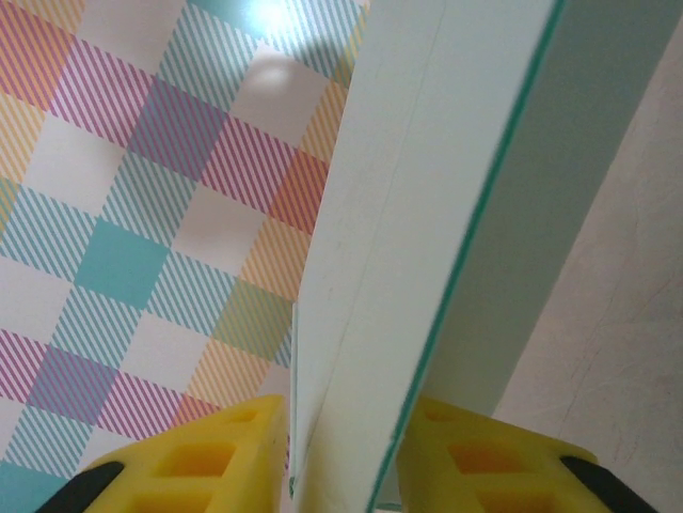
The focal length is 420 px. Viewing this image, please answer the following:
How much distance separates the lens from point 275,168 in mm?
502

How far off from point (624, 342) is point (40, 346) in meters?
0.60

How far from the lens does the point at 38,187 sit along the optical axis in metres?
0.48

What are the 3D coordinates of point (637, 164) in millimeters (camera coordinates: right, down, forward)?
(169, -53, 232)

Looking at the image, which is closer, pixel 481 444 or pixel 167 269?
pixel 481 444

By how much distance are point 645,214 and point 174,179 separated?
45.2 cm

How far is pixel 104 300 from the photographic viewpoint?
51.3 centimetres

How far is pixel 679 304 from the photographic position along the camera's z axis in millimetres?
179

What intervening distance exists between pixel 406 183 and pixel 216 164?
45.1 centimetres

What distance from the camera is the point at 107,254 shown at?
1.646 feet

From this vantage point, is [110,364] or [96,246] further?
[110,364]

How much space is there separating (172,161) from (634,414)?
0.48m

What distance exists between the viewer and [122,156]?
480 millimetres

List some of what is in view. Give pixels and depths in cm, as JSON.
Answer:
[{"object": "paper box", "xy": [416, 235], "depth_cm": 7.1}]

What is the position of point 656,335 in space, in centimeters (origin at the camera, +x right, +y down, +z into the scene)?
(14.1, 3.4, 18.2)

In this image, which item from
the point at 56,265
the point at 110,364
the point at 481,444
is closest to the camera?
the point at 481,444

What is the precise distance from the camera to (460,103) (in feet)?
0.21

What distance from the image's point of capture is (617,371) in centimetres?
19.1
